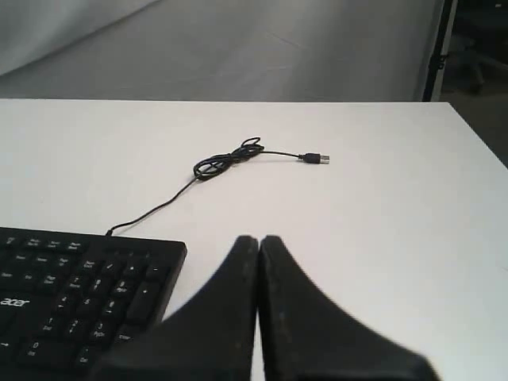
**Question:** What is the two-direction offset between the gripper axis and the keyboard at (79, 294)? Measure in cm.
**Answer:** 13.0 left; 11.3 down

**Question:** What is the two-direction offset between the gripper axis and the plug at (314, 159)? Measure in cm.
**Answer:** 7.8 right; 7.8 down

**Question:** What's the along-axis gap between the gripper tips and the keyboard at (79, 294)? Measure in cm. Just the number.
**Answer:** 14.5

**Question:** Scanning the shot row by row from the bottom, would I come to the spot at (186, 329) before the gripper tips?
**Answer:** yes

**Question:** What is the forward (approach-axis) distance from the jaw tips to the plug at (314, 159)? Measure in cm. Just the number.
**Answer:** 35.5

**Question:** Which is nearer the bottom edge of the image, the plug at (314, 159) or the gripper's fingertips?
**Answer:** the gripper's fingertips

